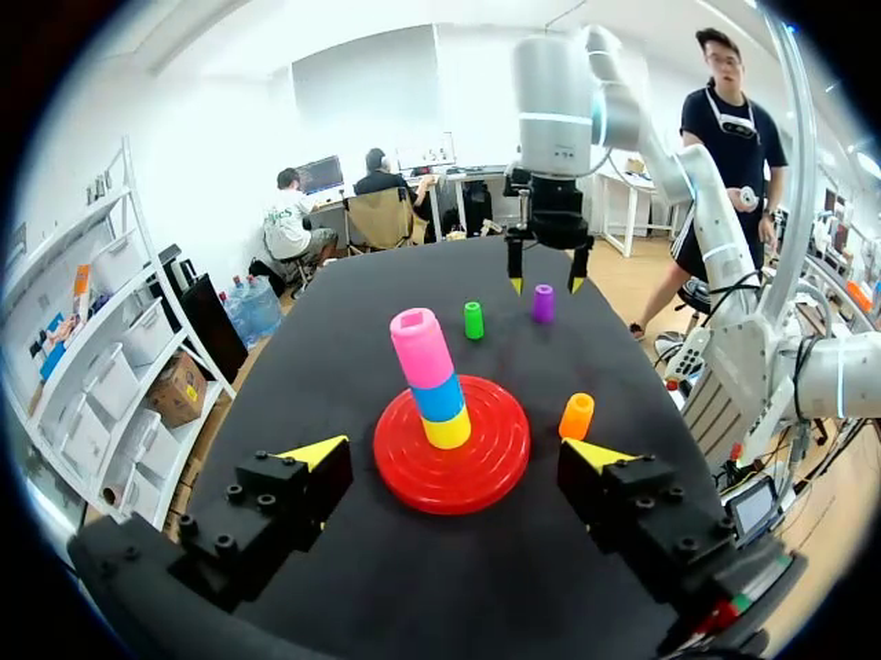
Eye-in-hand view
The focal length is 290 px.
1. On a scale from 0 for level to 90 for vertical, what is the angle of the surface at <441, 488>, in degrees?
about 4 deg
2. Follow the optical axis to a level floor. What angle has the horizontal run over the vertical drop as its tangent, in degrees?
about 54 deg
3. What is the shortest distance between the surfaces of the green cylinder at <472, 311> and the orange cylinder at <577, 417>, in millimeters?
about 195mm
